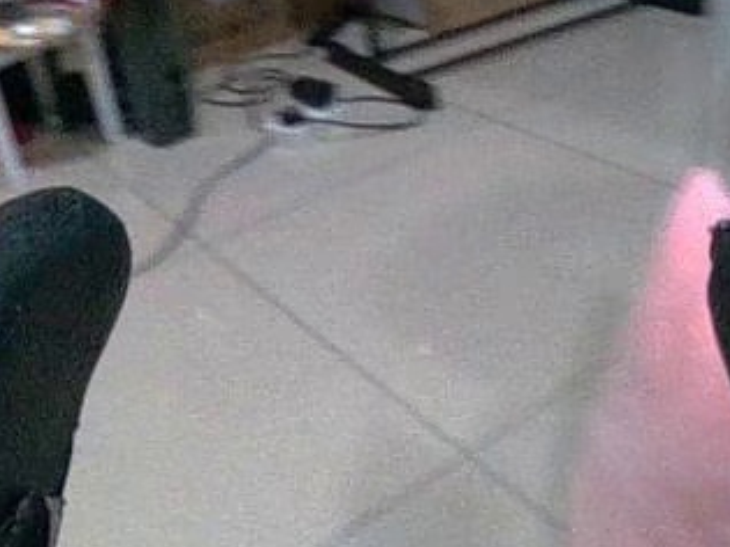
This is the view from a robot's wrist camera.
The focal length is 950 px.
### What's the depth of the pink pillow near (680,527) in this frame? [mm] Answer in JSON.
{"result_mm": 562}

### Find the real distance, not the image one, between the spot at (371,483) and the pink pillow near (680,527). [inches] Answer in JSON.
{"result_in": 16.9}

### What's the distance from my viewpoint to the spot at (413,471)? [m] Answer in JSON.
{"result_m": 0.955}

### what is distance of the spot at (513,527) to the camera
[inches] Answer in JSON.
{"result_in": 35.0}

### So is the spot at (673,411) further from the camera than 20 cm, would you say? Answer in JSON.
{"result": true}

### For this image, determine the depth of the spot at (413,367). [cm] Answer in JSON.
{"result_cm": 108.0}

